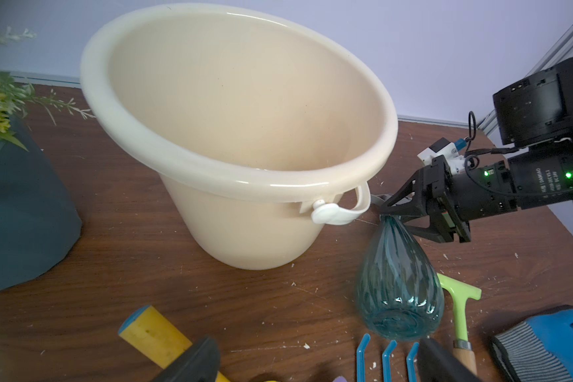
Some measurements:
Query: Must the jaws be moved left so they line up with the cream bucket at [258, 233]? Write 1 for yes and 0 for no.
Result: 1
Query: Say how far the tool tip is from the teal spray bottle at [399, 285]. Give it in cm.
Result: About 15.5 cm.
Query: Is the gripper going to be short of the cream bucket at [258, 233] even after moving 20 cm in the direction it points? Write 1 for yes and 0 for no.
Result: 0
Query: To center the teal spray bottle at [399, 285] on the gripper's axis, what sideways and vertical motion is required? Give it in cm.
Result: 8.5 cm right, 7.3 cm down.
